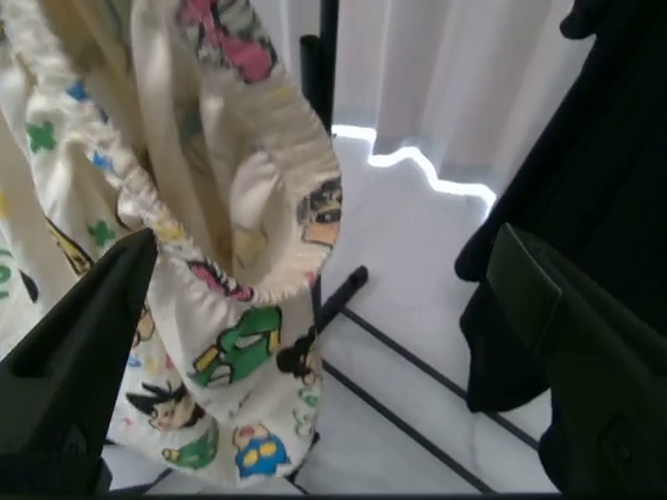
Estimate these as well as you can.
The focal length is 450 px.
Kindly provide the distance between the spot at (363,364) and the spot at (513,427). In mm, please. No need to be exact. 346
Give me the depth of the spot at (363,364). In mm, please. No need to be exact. 1065
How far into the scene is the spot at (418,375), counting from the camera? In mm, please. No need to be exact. 1057
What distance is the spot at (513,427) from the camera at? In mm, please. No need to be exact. 1003
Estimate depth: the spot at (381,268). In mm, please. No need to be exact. 1213
